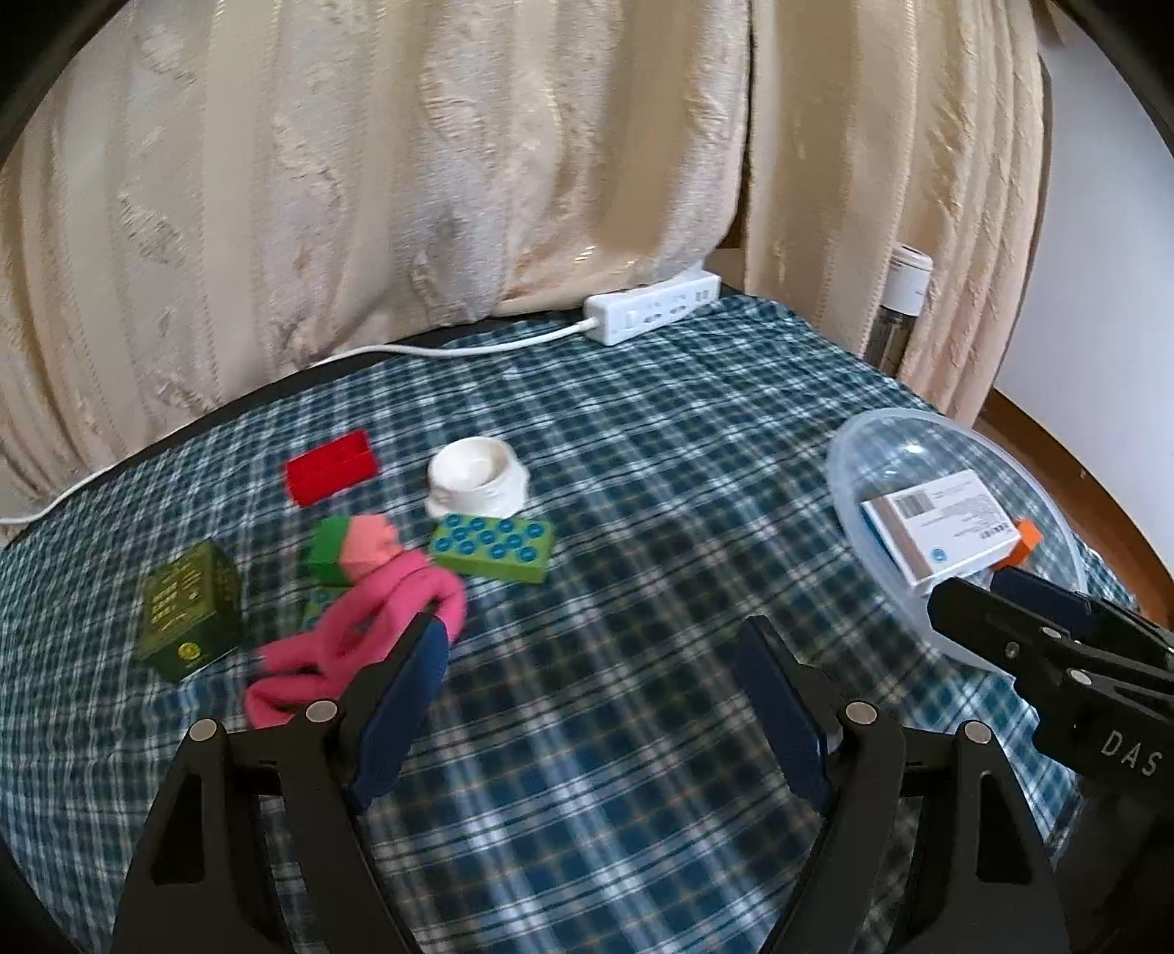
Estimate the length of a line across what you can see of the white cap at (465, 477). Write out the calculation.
Actual size ≈ 6.1 cm
Edges: (428, 477), (529, 477)
Apparent size = 529 - 428 = 101 px
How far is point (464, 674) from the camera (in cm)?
18.6
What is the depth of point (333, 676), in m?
0.145
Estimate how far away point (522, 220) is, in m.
0.363
